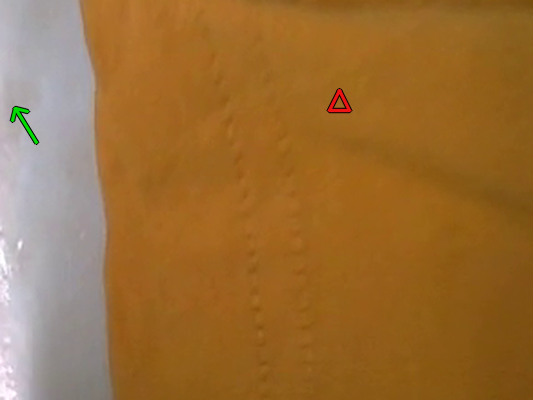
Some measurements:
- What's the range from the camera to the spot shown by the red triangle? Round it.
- The depth is 10 cm.
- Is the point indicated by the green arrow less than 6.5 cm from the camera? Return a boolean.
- false
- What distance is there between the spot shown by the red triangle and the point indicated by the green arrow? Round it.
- approx 5 cm
